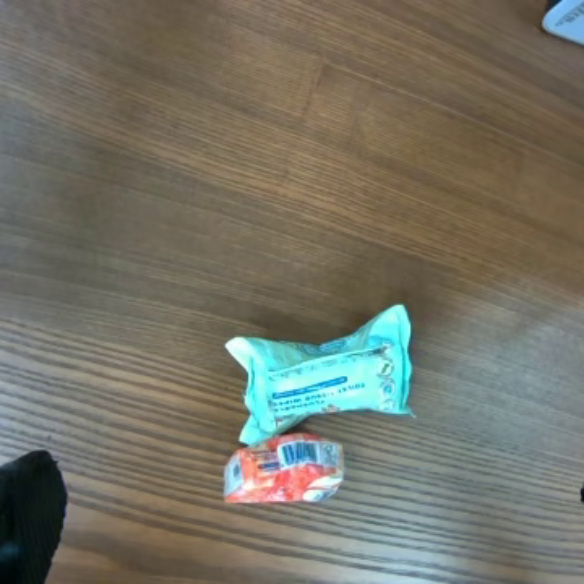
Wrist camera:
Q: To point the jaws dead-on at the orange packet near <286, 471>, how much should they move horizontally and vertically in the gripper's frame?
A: left by 2.6 centimeters, then down by 17.3 centimeters
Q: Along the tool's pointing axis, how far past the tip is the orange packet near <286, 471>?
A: ~17.6 centimeters
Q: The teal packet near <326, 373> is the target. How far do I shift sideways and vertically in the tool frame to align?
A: left by 0.1 centimeters, then down by 11.9 centimeters
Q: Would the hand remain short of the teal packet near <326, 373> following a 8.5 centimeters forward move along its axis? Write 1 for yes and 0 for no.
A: 1
